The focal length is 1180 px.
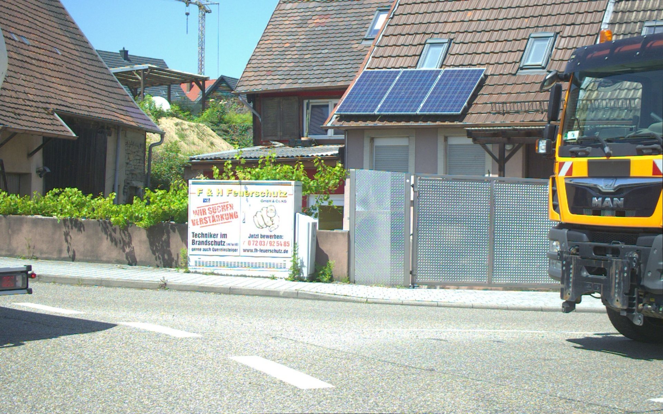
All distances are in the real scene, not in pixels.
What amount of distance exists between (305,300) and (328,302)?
0.33 m

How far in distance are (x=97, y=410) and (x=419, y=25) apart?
20479mm

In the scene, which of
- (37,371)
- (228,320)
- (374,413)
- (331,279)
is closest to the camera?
(374,413)

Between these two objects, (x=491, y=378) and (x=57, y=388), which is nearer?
(x=57, y=388)

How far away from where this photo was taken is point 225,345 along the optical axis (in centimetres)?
1081

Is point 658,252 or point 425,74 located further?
point 425,74

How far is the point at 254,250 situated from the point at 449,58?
891cm

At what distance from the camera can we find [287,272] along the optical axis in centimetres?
1908

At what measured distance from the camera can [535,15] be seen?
85.3ft

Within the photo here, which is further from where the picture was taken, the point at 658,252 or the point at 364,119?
the point at 364,119

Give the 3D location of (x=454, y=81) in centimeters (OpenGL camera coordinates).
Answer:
(269, 258, -2538)

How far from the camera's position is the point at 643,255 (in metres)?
10.7

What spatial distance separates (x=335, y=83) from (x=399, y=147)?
4.58 m

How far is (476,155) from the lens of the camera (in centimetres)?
2476

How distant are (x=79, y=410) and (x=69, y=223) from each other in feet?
43.3

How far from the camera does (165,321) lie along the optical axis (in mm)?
13136

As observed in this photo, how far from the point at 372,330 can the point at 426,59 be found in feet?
47.6

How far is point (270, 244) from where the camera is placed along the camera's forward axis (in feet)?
62.8

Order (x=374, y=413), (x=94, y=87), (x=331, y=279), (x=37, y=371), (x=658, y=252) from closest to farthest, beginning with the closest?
(x=374, y=413) < (x=37, y=371) < (x=658, y=252) < (x=331, y=279) < (x=94, y=87)

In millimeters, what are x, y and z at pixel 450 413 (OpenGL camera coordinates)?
(790, -1370, -7739)

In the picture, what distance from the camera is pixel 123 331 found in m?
11.9

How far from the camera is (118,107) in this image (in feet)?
105

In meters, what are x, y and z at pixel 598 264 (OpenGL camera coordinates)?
(2.56, -0.59, -11.25)
